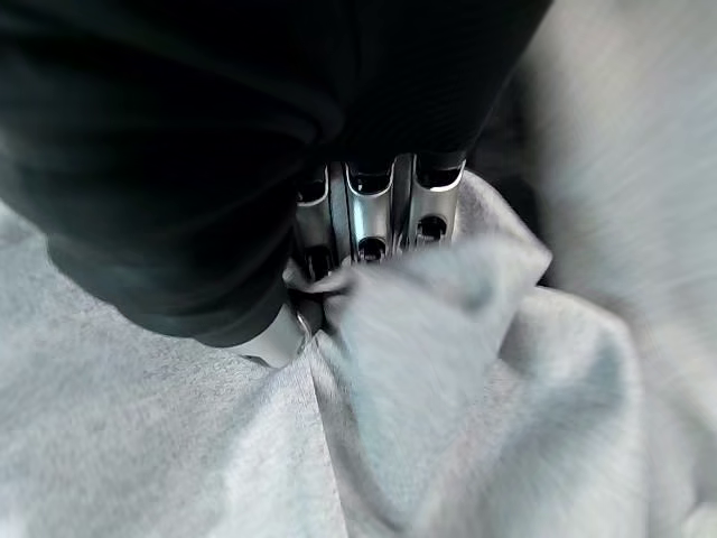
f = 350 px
Estimate depth: the spot at <201, 405>. (Unit: centimeters)
9.5
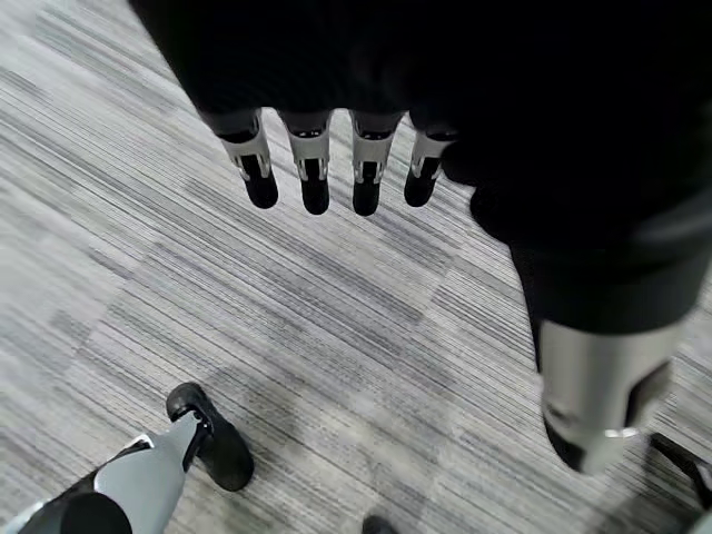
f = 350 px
Estimate depth: the spot at <433, 377>. (Unit: centimeters)
59.9
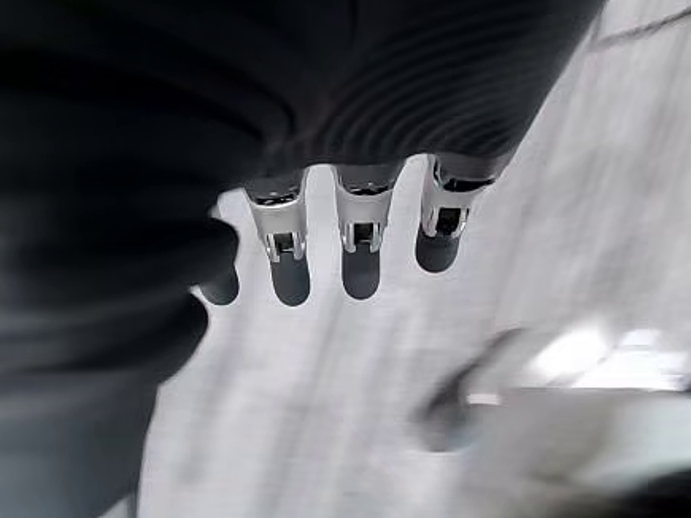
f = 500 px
Estimate depth: the spot at <132, 339>. (Unit: centimeters)
6.3
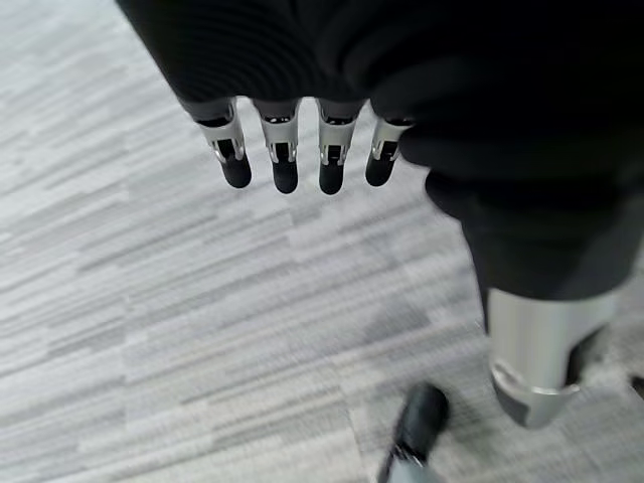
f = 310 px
Estimate depth: the spot at <198, 293>. (Unit: centimeters)
74.5
